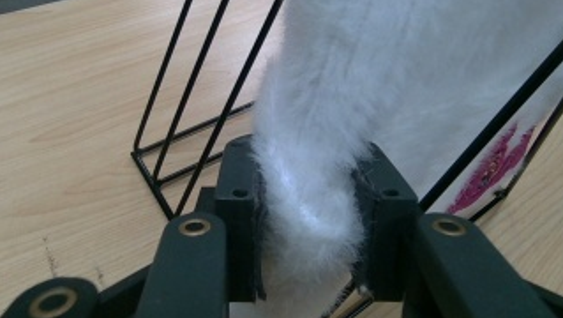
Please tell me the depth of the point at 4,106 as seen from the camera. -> 26.7 cm.
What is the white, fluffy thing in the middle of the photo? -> It is a soft, furry item that looks like plush fabric.
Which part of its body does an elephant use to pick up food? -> An elephant uses its trunk to pick up food.
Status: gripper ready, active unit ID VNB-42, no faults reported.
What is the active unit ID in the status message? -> VNB-42
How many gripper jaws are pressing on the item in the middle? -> Two
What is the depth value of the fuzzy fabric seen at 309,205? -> 8.6 cm.
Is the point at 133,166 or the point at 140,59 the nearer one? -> The point at 133,166.
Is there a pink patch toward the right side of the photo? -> Yes, there is.
